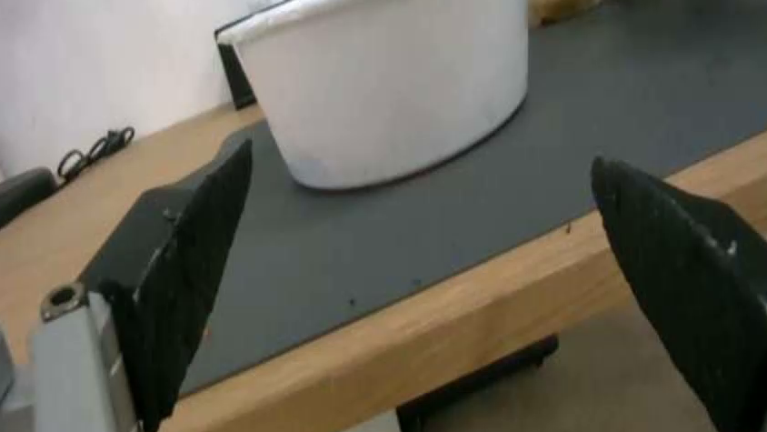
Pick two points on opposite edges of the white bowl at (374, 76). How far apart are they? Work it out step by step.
Actual size ≈ 17.0 cm
Opposite edges: (268, 120), (525, 16)
Size in pixels = √((525 − 268)² + (120 − 16)²) = 277 px
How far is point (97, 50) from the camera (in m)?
0.739
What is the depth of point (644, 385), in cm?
102.4
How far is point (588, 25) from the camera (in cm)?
41.4
